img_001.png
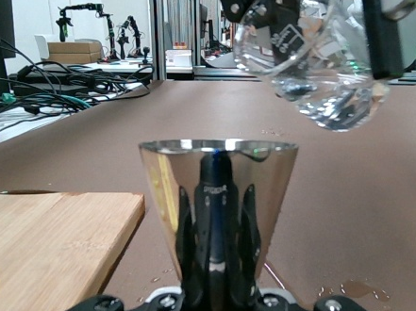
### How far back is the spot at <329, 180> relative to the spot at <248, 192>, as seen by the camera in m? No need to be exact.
The gap is 0.32m.

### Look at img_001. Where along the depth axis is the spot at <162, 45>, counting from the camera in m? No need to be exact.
Roughly 1.29m from the viewpoint.

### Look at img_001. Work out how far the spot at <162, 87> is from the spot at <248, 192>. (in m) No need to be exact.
I get 1.11m.

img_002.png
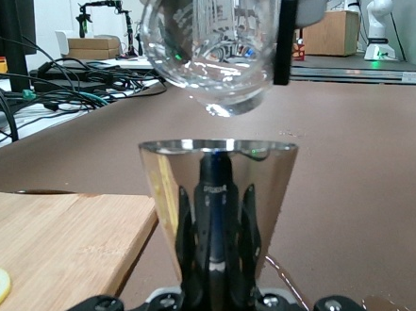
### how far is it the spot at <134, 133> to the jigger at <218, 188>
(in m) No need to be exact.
0.55m

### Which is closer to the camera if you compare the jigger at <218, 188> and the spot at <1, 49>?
The jigger at <218, 188> is closest.

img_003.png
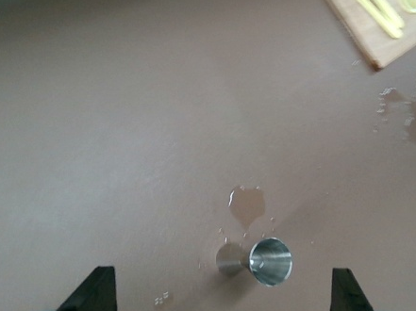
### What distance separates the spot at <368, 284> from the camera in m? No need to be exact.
Close to 0.53m.

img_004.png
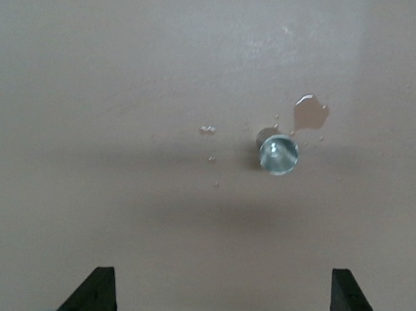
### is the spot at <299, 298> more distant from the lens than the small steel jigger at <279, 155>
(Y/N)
Y

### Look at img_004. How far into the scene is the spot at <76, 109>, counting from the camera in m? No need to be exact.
0.56m from the camera.

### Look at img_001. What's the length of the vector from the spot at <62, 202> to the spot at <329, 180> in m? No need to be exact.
Around 0.28m, point to point.

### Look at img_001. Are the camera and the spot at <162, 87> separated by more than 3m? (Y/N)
N

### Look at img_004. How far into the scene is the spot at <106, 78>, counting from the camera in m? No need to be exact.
Roughly 0.55m from the viewpoint.

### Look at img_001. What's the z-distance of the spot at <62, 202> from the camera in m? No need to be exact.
The camera is 0.34m from the spot at <62, 202>.

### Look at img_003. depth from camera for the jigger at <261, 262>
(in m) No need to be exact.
Depth: 0.38m.

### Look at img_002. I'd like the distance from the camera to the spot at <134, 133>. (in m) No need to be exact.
Roughly 0.63m from the viewpoint.

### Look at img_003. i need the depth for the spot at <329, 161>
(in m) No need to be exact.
0.56m or so.

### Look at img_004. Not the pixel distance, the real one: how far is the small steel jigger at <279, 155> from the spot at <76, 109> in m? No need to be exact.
Around 0.31m, point to point.

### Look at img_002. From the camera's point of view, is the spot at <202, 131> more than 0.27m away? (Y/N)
Y

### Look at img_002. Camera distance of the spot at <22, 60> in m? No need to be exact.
Around 0.89m.

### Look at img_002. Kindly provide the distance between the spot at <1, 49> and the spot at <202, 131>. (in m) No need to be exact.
Around 0.62m.

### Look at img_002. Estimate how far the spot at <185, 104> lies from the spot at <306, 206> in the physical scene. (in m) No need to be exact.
That's roughly 0.56m.

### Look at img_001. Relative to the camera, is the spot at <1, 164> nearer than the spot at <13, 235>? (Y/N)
N

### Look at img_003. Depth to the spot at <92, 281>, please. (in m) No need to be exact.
It's about 0.14m away.

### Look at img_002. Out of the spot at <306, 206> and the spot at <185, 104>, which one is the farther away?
The spot at <185, 104> sits farther back.

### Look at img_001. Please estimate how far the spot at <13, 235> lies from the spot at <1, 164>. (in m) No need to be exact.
Around 0.24m.

